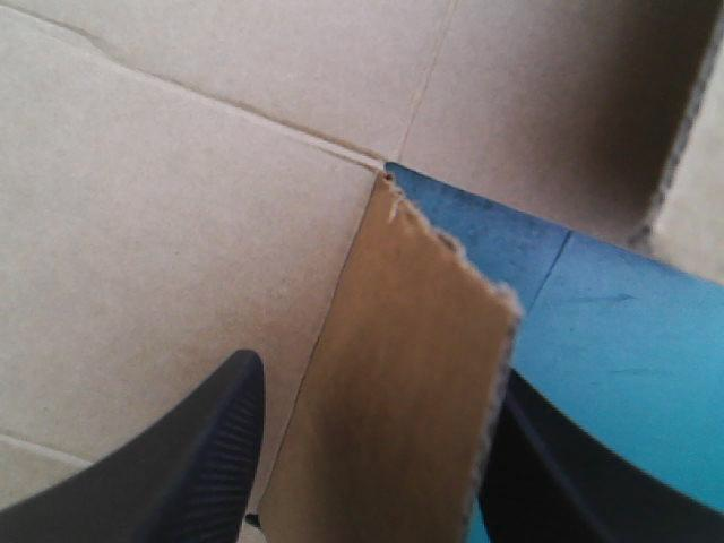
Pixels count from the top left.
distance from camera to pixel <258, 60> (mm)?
139
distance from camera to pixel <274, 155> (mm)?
143
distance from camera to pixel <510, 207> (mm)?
145
